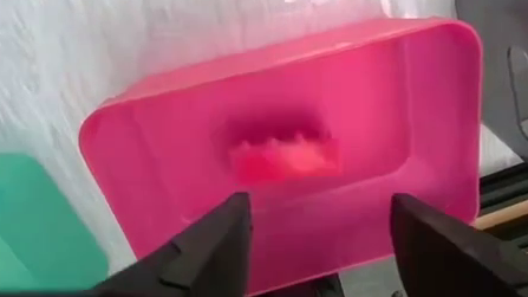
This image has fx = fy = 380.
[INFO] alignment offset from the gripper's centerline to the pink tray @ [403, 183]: Right 75 mm, then down 69 mm
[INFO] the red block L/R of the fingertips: Left
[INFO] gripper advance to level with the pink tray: 151 mm
